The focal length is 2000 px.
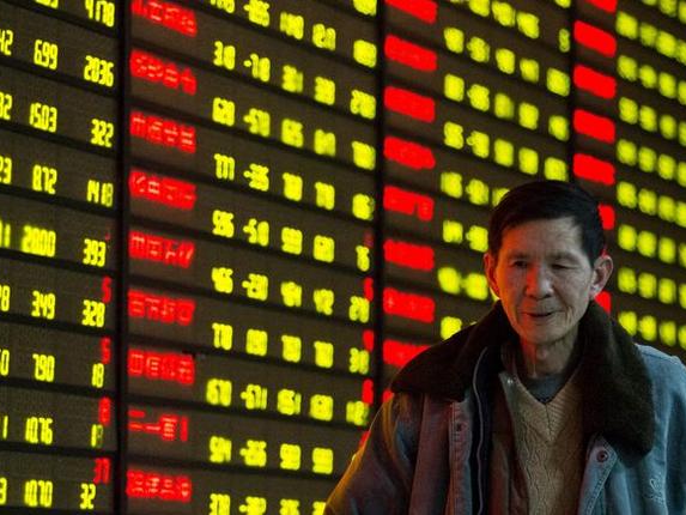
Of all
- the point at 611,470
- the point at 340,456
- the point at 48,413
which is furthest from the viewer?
the point at 340,456

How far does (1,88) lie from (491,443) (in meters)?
3.88

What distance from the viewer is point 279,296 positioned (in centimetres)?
750

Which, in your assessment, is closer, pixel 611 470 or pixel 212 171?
pixel 611 470

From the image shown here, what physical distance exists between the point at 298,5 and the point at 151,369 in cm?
168

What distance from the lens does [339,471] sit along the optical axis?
7828 mm

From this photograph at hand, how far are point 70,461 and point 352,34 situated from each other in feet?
7.64

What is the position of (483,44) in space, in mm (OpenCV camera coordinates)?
(619, -939, 8826)

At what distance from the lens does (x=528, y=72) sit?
914cm

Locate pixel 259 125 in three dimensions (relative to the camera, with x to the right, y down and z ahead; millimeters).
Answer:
(-314, -496, 7493)

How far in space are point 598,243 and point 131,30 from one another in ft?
14.1

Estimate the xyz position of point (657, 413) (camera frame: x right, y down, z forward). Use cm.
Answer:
(46, 23, 292)

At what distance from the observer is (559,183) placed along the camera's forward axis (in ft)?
9.28

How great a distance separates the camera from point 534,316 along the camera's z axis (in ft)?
9.36

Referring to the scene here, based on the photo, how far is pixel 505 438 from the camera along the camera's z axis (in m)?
2.91

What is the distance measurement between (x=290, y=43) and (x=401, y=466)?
4.84 m

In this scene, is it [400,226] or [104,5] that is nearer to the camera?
[104,5]

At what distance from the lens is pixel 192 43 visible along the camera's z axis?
7.23 metres

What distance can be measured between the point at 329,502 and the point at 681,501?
52cm

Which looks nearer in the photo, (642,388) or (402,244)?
(642,388)

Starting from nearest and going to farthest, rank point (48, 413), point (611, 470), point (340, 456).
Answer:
point (611, 470) → point (48, 413) → point (340, 456)

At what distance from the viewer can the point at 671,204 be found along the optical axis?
9957 millimetres

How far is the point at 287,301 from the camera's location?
754cm
